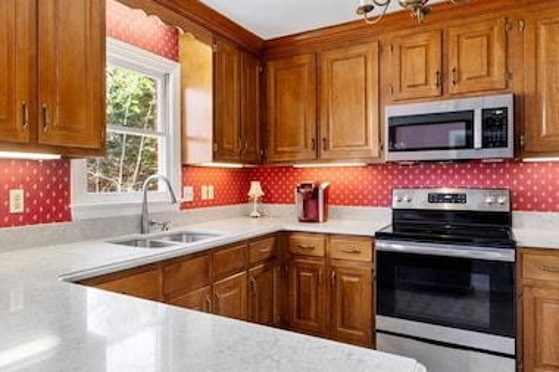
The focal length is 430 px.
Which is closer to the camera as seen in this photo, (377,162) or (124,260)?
(124,260)

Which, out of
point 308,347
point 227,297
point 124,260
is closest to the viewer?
point 308,347

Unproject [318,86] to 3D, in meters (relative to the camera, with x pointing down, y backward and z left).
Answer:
(-0.79, -3.47, -0.28)

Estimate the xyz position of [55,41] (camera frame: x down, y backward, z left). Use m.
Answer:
(-0.65, -1.81, 1.01)

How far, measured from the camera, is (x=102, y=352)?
80cm

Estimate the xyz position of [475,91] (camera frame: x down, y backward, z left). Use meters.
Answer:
(-0.61, -3.00, -1.25)

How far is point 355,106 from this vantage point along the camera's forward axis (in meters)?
3.34

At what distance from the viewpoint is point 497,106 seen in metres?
2.87

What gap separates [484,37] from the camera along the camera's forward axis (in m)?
3.00

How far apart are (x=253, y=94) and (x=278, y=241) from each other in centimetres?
127

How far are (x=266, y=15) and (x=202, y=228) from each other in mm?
1593

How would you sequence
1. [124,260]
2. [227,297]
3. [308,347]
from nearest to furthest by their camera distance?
[308,347], [124,260], [227,297]

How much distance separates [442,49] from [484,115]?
0.55 meters

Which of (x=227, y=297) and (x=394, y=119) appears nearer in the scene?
(x=227, y=297)

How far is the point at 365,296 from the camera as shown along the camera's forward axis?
298cm

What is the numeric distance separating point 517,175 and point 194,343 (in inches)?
115

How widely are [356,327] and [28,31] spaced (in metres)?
2.61

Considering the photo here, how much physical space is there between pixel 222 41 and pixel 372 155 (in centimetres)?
139

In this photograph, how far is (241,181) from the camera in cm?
393

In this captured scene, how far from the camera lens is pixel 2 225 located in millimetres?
1874

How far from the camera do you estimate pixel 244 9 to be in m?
2.95

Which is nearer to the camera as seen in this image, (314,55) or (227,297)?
(227,297)

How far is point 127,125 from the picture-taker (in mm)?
2777
